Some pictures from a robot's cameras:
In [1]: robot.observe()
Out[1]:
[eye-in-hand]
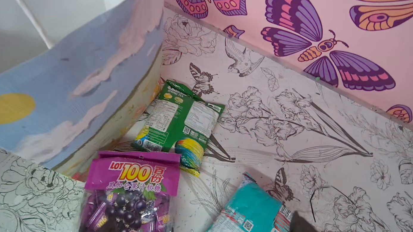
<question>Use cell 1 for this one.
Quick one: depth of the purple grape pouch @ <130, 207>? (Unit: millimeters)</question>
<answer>279 millimeters.</answer>
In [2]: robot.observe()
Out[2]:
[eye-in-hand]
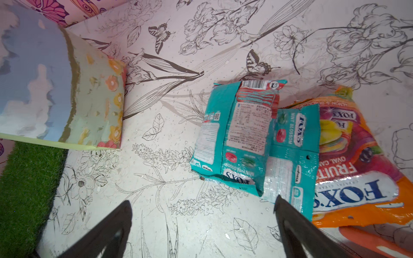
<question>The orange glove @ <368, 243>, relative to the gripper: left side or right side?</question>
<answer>Right.</answer>
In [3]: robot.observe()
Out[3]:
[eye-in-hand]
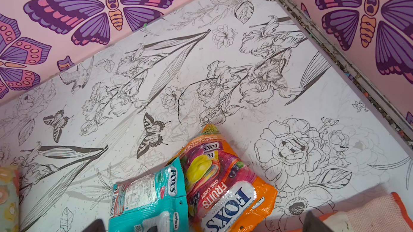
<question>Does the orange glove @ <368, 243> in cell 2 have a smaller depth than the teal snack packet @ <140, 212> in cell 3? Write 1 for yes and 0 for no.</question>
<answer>1</answer>
